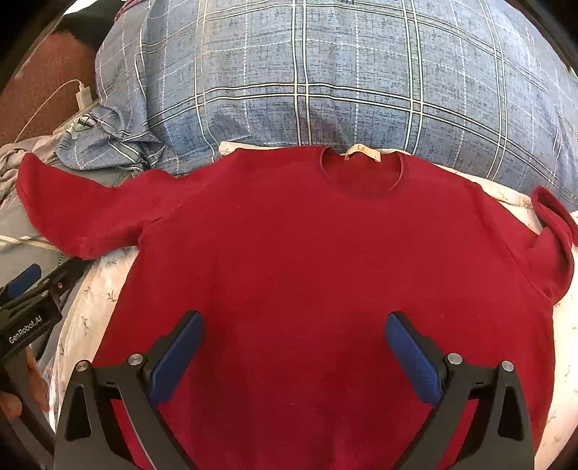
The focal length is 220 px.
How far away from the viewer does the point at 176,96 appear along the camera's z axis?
0.250m

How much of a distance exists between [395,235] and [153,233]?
0.195 m

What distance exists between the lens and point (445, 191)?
0.189 meters

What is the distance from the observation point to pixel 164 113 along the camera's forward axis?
0.874 feet

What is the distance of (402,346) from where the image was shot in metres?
0.086

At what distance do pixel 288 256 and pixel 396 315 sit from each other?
80mm

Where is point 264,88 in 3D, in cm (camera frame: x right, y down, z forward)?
(-3.7, -20.6, 23.4)

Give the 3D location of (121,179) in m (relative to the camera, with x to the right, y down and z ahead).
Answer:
(-0.276, -0.109, 0.268)

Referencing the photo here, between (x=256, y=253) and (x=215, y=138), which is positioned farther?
(x=215, y=138)

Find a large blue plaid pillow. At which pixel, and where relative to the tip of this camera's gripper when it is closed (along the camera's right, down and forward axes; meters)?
(343,72), offset (0.062, -0.253, 0.080)

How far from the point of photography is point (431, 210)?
6.82 inches

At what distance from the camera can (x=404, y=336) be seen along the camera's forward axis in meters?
0.085

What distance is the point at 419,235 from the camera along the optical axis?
0.512 feet

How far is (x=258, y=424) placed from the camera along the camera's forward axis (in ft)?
0.278

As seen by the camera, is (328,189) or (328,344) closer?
(328,344)

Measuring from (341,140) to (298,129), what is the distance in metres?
0.058

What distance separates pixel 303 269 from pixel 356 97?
228 mm

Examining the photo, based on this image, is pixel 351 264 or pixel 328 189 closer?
pixel 351 264
